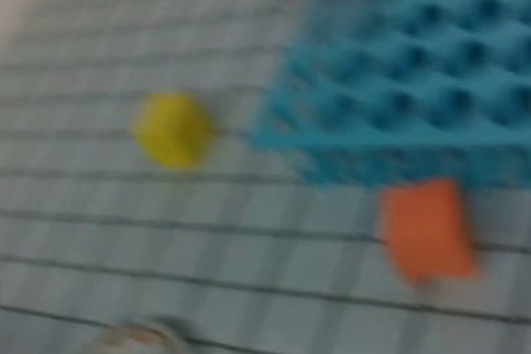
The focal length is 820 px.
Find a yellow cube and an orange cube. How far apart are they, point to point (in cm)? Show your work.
Yellow cube: pixel (171, 127), depth ≈ 53.4 cm
Orange cube: pixel (430, 246), depth ≈ 39.3 cm
Gap in the image plane ≈ 15.7 cm
Depth gap = 53.4 - 39.3 = 14.1 cm
Distance = √(gap in the image plane² + depth gap²) = √(15.7² + 14.1²) = 21.1 cm
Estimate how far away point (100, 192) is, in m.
0.595
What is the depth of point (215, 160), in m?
0.552
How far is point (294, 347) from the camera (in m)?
0.435
